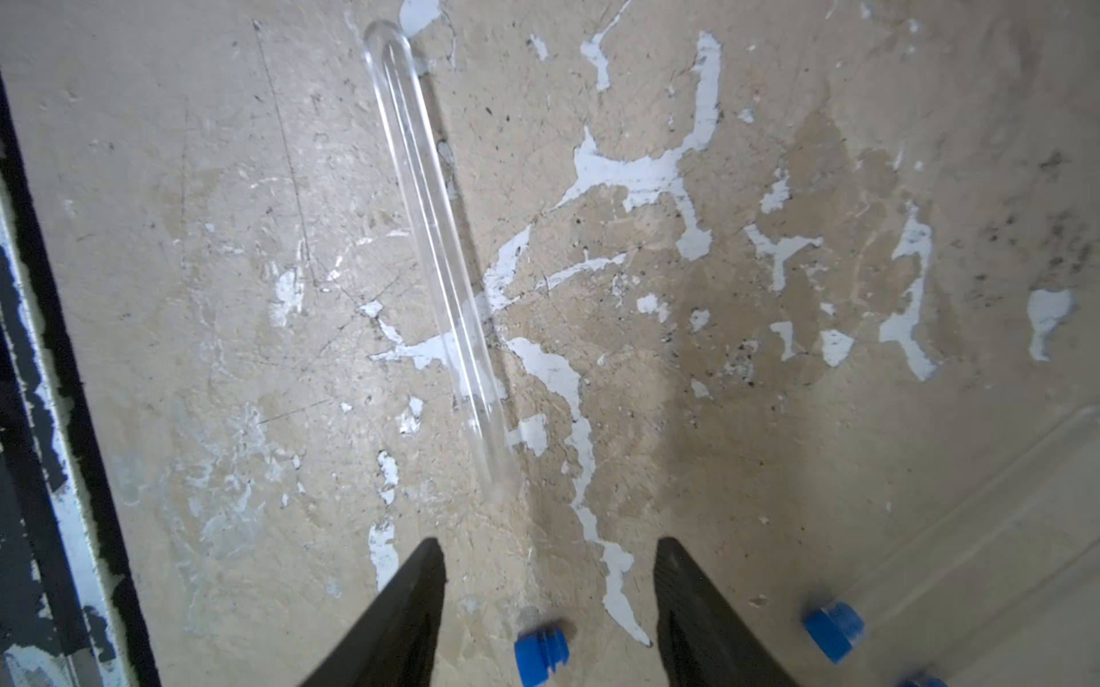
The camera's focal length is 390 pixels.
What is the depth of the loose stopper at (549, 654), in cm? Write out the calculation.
Real size: about 2.1 cm
Edges: (516, 663), (568, 649)
Apparent size = sqrt((568 - 516)^2 + (663 - 649)^2) = 54 px
Distance = focal length * real size / apparent size = 390 * 2.1 / 54 = 15.2 cm
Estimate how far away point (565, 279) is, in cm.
14.2
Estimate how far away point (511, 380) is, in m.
0.147
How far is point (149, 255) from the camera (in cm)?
12.8
